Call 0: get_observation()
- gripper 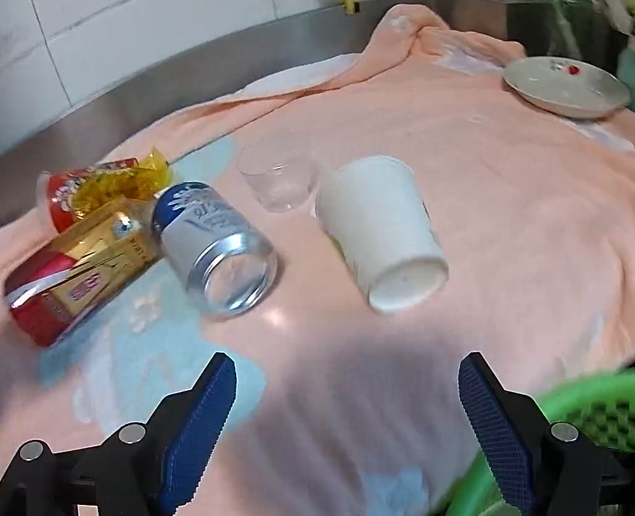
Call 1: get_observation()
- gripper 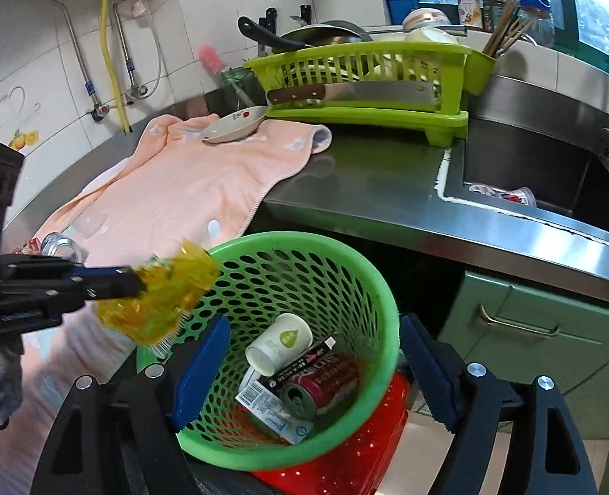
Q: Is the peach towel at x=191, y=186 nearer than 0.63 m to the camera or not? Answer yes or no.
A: Yes
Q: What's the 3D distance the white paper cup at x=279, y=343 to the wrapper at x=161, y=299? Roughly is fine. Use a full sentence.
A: A string stretched from the white paper cup at x=279, y=343 to the wrapper at x=161, y=299 would measure 0.21 m.
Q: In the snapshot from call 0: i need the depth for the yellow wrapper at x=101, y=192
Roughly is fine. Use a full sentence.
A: From where the picture was taken, the yellow wrapper at x=101, y=192 is about 0.31 m away.
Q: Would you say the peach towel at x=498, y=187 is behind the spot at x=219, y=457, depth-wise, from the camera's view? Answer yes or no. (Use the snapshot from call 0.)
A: Yes
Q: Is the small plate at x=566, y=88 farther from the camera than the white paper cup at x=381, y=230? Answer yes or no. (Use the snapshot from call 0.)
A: Yes
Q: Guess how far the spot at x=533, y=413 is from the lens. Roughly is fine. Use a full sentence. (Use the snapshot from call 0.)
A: The distance between the camera and the spot at x=533, y=413 comes out to 0.08 m.
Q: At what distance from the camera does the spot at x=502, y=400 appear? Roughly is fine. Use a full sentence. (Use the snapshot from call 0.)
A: Looking through the camera, the spot at x=502, y=400 is about 0.08 m away.
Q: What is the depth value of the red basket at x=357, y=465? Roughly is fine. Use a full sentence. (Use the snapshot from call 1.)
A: The camera sees the red basket at x=357, y=465 at a depth of 0.30 m.
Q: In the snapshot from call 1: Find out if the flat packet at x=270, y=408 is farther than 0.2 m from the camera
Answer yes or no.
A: Yes
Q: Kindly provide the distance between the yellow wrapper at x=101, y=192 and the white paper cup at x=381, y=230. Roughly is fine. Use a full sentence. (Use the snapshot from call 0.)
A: The estimated distance from the white paper cup at x=381, y=230 to the yellow wrapper at x=101, y=192 is 0.27 m.
